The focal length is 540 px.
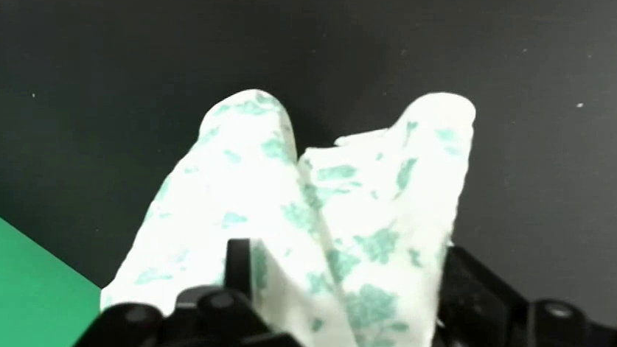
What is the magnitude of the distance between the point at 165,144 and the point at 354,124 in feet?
0.356

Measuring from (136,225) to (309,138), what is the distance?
14.2 centimetres

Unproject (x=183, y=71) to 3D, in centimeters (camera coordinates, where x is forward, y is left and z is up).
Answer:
(27.3, 6.4, 5.2)

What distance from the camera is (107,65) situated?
0.917ft

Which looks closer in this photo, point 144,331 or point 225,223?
point 144,331

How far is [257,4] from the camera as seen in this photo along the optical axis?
24.6 cm

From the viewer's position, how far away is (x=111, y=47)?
272 mm

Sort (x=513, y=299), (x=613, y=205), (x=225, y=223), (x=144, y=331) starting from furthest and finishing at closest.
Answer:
(x=613, y=205), (x=225, y=223), (x=513, y=299), (x=144, y=331)

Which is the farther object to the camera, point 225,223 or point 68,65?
point 68,65

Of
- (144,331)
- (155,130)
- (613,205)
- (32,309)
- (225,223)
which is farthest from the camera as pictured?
(32,309)

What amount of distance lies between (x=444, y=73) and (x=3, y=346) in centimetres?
31.7

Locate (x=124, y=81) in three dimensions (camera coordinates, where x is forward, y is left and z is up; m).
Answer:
(0.283, 0.098, 0.049)

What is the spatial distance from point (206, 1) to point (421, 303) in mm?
170

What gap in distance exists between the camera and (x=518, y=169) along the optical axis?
0.273 meters

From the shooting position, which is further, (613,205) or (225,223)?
(613,205)

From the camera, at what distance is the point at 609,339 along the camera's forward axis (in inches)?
4.86

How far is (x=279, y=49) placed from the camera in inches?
10.11

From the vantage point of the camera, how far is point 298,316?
142mm

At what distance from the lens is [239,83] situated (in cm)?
27.1

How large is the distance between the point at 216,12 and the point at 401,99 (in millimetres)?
95

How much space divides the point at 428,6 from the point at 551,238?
0.455 feet

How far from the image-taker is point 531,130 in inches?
10.24

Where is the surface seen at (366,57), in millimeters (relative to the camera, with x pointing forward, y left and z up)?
(253, -25, 52)
